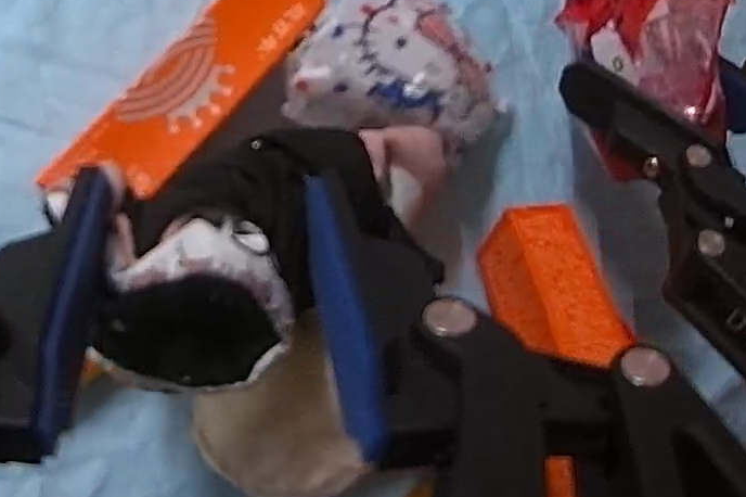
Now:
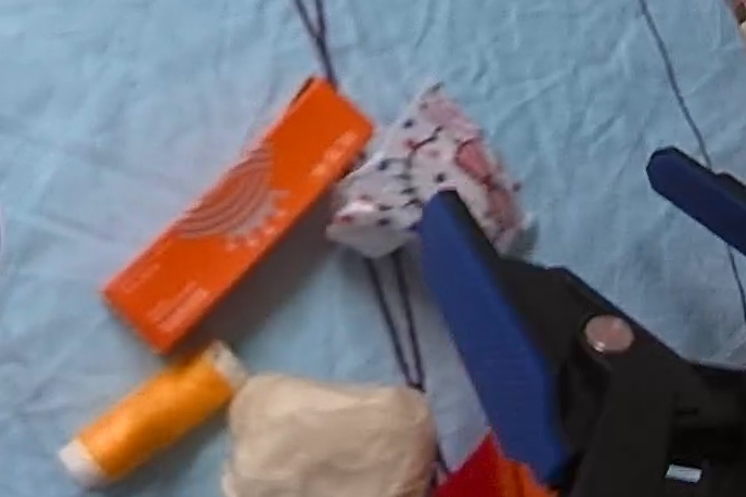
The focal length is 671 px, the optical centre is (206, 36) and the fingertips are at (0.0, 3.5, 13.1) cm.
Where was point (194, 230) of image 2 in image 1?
[133, 111]
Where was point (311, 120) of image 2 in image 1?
out of view
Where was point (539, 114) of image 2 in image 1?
out of view
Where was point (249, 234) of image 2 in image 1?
[194, 114]
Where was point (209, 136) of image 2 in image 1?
[152, 23]
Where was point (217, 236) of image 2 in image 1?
[158, 116]
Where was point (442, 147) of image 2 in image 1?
[402, 13]
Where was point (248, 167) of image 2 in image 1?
[190, 43]
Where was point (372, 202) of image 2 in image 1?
[327, 67]
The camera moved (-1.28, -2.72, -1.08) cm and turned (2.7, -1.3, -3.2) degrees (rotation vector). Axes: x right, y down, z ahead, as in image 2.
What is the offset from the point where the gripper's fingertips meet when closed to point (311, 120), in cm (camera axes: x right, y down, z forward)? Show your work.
Match in image 1: out of view, so can't triangulate
Depth by eye ~ 19.5 cm
Right of the camera = (x - centre x) * depth / focal length = (311 - 206) * 19.5 / 671 = 3.1 cm
Down from the camera = (y - centre y) * depth / focal length = (120 - 36) * 19.5 / 671 = 2.4 cm
Offset = (right, down, depth) - fingertips = (3.1, 2.4, 19.5) - (0.0, 3.5, 13.1) = (3.1, -1.1, 6.4) cm
Would closing now pinch that exact spot? no
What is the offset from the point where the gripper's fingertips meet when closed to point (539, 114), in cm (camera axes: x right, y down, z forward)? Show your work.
Match in image 1: out of view, so can't triangulate
Depth by eye ~ 23.3 cm
Right of the camera ~ 12.8 cm
Down from the camera ~ 3.0 cm
Offset = (right, down, depth) - fingertips = (12.8, 3.0, 23.3) - (0.0, 3.5, 13.1) = (12.8, -0.5, 10.2) cm
Would closing now pinch that exact spot? no
